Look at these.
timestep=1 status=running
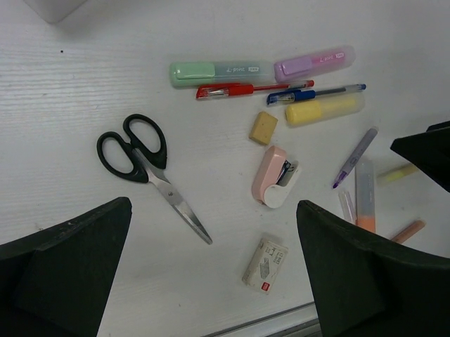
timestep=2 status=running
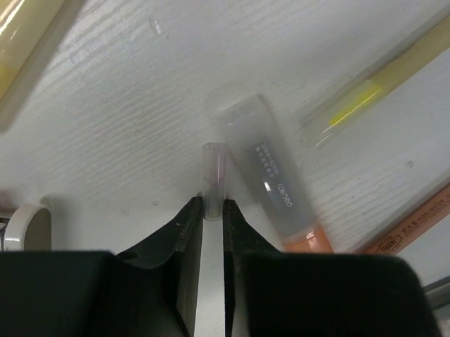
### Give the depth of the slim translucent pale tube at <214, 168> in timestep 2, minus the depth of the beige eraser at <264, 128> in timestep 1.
-6.6 inches

